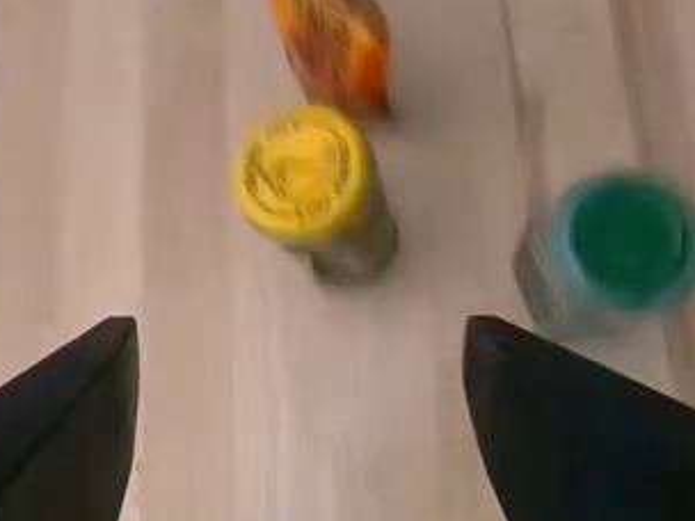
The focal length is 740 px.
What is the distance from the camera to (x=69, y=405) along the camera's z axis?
0.072m

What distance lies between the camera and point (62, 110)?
1.295 feet

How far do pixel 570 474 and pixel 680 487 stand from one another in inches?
0.66

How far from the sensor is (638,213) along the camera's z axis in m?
0.236

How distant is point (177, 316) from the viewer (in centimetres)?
36.1

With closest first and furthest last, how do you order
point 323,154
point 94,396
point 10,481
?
point 10,481, point 94,396, point 323,154

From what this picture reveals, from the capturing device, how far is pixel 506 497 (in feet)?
0.323

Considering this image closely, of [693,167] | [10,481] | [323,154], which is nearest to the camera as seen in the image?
[10,481]

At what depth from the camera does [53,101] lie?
1.300 ft

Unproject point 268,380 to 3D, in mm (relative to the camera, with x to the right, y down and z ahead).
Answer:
(-38, 56, 349)

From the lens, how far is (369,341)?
347 mm

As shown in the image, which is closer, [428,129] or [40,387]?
[40,387]

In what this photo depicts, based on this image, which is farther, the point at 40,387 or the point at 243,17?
the point at 243,17

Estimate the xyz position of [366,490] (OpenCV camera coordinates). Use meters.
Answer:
(0.007, 0.100, 0.333)

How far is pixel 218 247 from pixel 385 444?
0.400ft

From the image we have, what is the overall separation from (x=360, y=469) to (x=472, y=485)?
0.047 m

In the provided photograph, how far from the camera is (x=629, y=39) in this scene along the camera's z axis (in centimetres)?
36.1

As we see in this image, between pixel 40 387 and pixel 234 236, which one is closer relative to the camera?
pixel 40 387

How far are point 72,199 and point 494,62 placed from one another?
0.227 meters

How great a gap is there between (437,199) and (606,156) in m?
0.076

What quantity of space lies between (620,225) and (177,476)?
0.224 metres

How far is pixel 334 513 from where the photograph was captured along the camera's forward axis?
333 mm

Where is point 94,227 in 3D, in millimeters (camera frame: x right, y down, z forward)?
(-134, -17, 377)
